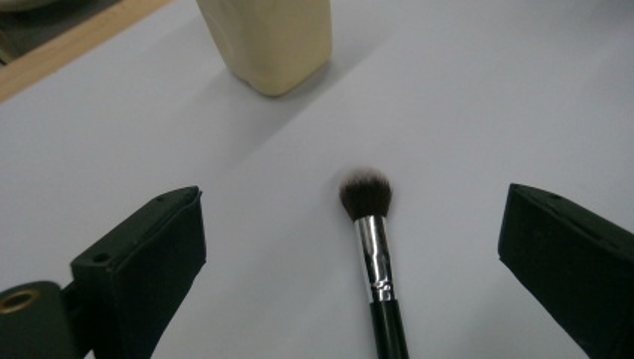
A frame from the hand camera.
Question: Seen from the camera, which is farther off, the spot at <165, 207> or the makeup brush near <374, 247>?
A: the makeup brush near <374, 247> B: the spot at <165, 207>
Answer: A

Question: How far is the spot at <226, 29> from me, looking through this camera?
A: 56.1 cm B: 15.3 cm C: 36.4 cm D: 23.6 cm
Answer: D

Question: Of the spot at <281, 305> and the spot at <464, 89>, which lies nearer to the camera?
A: the spot at <464, 89> B: the spot at <281, 305>
Answer: B

Question: Where along the depth axis is the spot at <591, 258>, counting from the camera?
A: 3.1 cm B: 6.6 cm
Answer: B

